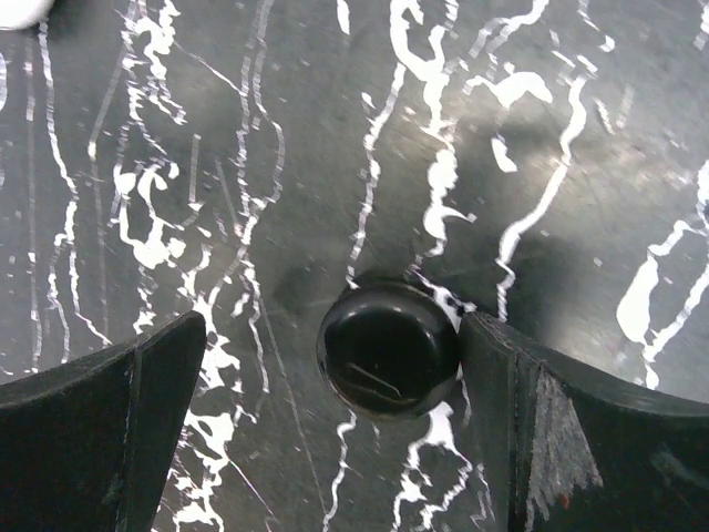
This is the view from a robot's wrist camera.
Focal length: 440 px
Work out which of the spot at pixel [318, 300] and the spot at pixel [575, 267] is closer to the camera.
the spot at pixel [575, 267]
Of the two, the spot at pixel [530, 368] and the spot at pixel [195, 437], which one is farther back?
the spot at pixel [195, 437]
the spot at pixel [357, 104] further than 40 centimetres from cam
no
40 centimetres — is the spot at pixel [267, 405] closer than that to the camera?
yes
Determine the distance from the spot at pixel [530, 368] to the spot at pixel [357, 104]. Use cm.
10.1 centimetres
How far does the camera sit from the spot at pixel [609, 358], in cm?
14.4 centimetres
